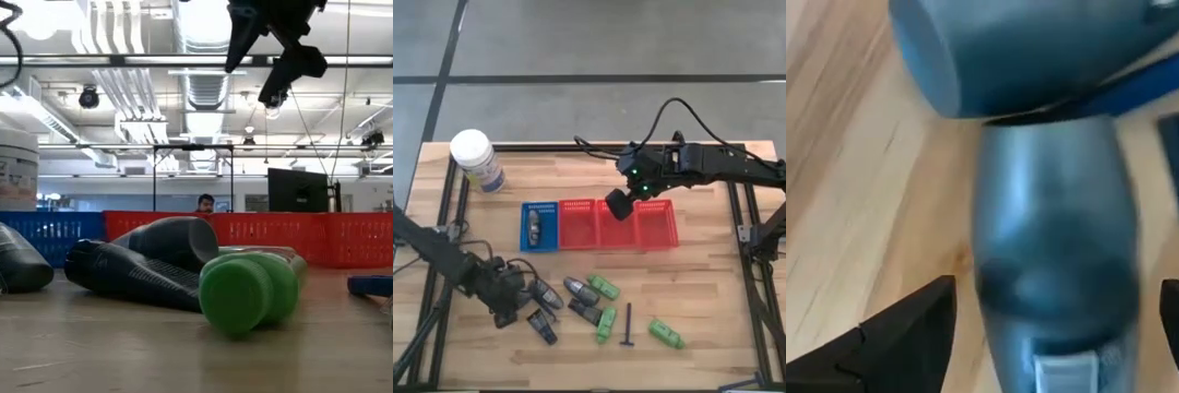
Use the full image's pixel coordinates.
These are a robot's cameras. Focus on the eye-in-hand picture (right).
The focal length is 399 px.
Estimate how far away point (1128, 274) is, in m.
0.110
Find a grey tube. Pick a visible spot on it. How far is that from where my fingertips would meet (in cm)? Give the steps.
Where the fingertips would meet: pixel (1060, 294), depth ~ 11.0 cm
Grey tube: pixel (1050, 277), depth ~ 10.3 cm
Ahead = object depth - fingertip depth = 10.3 - 11.0 = -0.7 cm
Right of the fingertips ~ -0.3 cm
Down from the fingertips ~ -0.6 cm
Straight-line distance = sqrt(ahead**2 + right**2 + down**2) = sqrt((-0.7)**2 + (-0.3)**2 + (-0.6)**2) = 1.0 cm
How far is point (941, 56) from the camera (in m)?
0.093
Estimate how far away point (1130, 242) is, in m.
0.110
